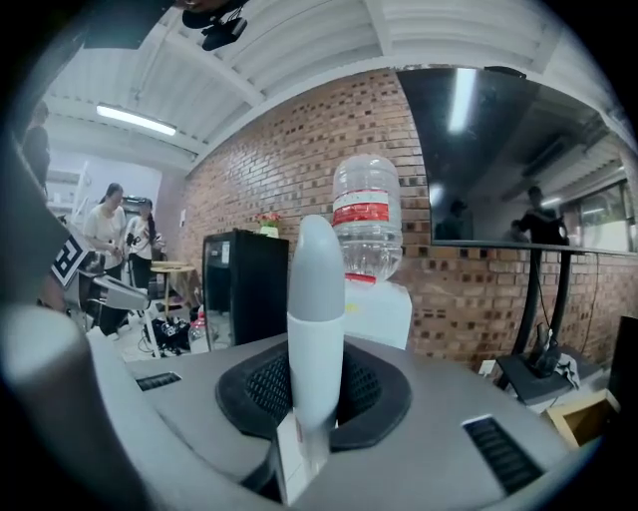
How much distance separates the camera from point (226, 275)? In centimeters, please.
68.0 centimeters
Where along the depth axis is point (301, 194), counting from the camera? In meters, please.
1.008 meters
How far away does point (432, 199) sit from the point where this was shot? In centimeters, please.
34.5 centimeters
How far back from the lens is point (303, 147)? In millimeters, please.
1018 millimeters
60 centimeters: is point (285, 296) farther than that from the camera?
yes
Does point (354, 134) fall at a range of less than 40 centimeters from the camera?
no
